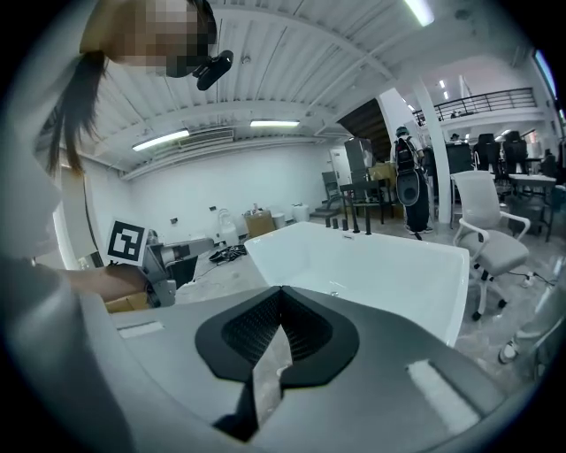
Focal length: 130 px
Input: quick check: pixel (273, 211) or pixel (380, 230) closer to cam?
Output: pixel (380, 230)
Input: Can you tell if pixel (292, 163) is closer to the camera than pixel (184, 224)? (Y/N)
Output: N
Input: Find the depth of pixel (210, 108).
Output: 1.71 metres
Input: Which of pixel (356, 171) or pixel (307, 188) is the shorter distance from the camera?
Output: pixel (356, 171)
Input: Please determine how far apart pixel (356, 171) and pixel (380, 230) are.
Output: 1.71 metres
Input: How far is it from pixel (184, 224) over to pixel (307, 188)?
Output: 3.81 metres
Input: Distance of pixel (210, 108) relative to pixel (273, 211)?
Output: 2.94 metres
